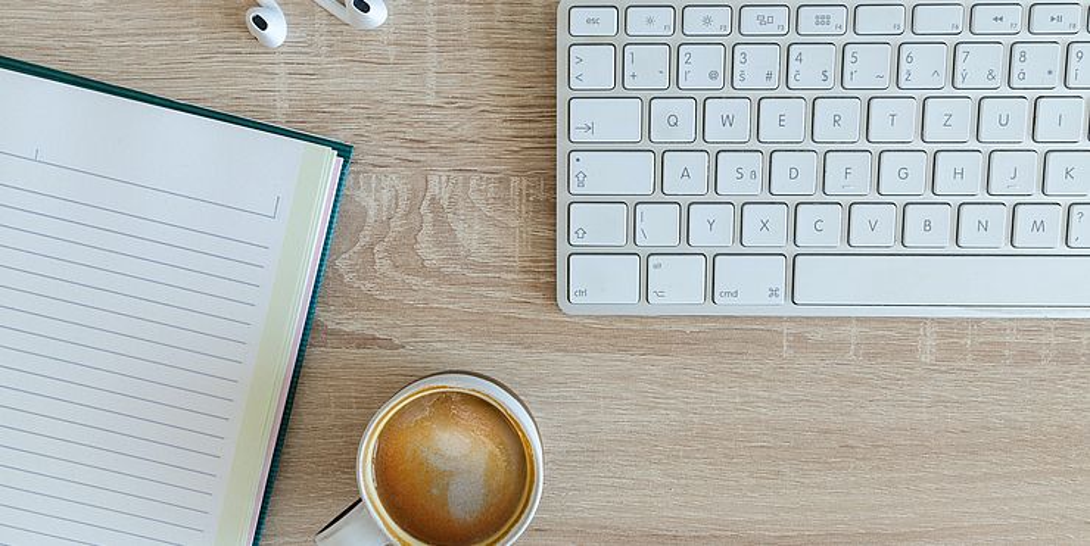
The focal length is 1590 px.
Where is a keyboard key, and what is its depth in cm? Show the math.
Position in the image: (612, 172)
Edge pixels: (567, 174), (654, 172)
Apparent size = √((654 − 567)² + (174 − 172)²) = 87 px
Physical size ≈ 3.0 cm
Depth = focal length × physical size / apparent size = 1590 × 3.0 / 87 = 54.8 cm
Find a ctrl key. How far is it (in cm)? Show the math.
Position in the image: (603, 278)
Edge pixels: (567, 280), (638, 278)
Apparent size = √((638 − 567)² + (280 − 278)²) = 71 px
Physical size ≈ 2.5 cm
Depth = focal length × physical size / apparent size = 1590 × 2.5 / 71 = 56.0 cm
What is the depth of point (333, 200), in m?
0.567
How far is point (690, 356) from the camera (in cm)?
57.4
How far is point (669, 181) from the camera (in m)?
0.552
